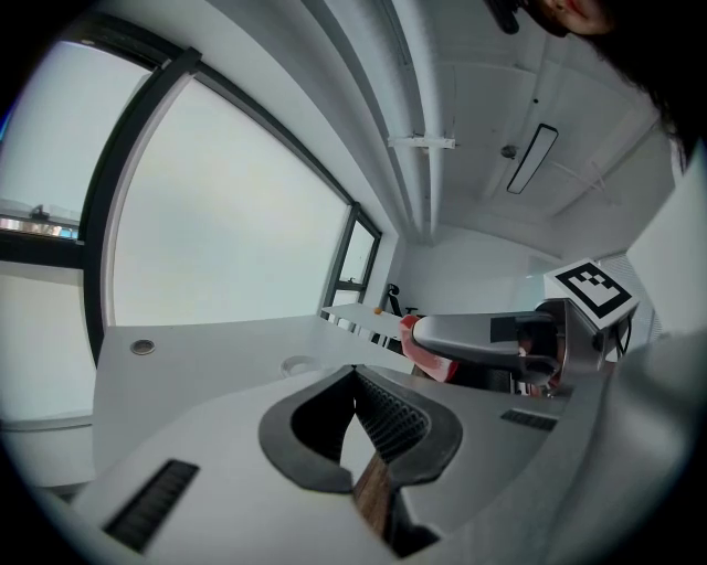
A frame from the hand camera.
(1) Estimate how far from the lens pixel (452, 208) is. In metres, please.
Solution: That's 2.971 metres.
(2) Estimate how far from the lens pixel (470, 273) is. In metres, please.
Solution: That's 2.747 metres.
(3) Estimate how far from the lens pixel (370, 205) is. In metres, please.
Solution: That's 1.608 metres.
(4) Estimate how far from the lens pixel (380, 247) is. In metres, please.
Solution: That's 2.432 metres.
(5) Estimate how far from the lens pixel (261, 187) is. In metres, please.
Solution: That's 0.813 metres.
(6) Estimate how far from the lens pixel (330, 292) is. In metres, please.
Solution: That's 1.641 metres.
